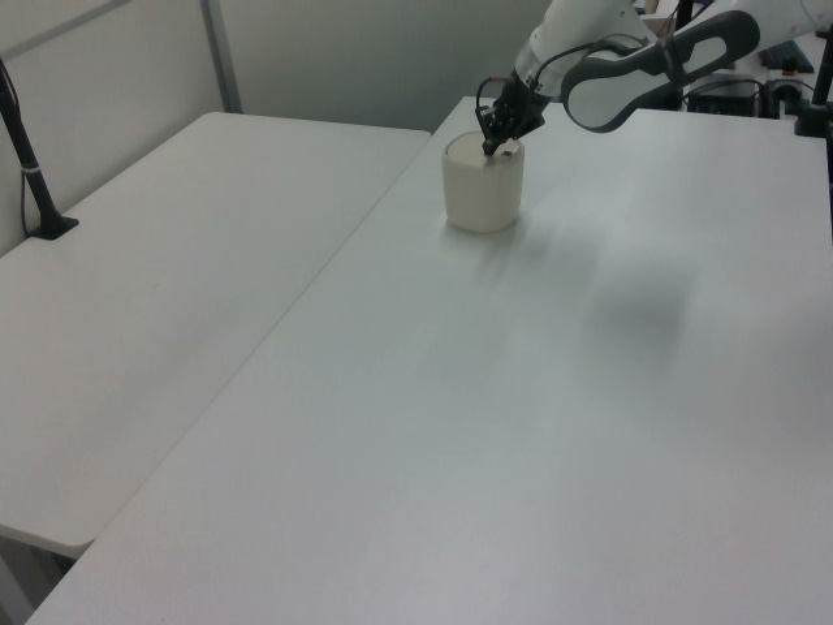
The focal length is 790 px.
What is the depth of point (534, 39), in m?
1.136
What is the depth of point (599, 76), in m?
1.019
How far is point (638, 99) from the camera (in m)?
1.015
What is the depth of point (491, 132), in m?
1.281
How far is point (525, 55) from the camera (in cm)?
115.5
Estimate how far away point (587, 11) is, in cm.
105.0
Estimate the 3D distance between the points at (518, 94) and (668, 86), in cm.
26.6
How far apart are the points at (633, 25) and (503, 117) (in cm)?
25.7
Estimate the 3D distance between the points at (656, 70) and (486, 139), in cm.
38.8
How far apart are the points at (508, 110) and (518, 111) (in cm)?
2.7
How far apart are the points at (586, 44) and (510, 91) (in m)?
0.150
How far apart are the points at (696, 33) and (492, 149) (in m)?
0.444
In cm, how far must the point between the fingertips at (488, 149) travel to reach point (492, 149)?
1.8
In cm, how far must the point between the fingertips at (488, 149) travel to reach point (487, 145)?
2.4
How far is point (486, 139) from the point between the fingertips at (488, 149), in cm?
2.6
